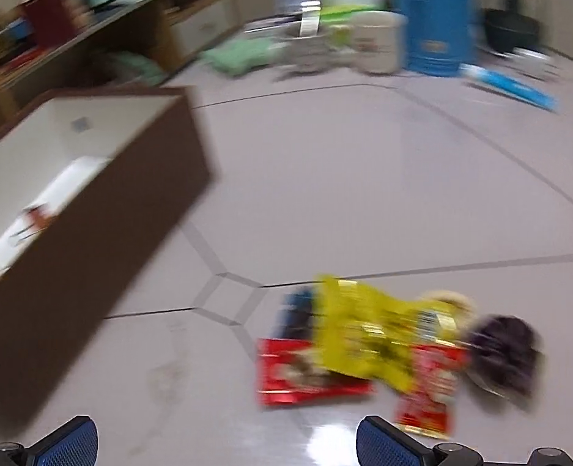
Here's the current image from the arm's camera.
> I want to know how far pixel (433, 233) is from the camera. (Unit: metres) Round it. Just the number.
0.42
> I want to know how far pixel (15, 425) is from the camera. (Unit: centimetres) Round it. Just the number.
32
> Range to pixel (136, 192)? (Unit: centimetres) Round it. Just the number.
40
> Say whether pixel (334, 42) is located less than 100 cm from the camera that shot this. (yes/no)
Yes.
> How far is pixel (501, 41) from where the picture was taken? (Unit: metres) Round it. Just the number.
0.66
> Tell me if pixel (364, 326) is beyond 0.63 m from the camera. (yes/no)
No.
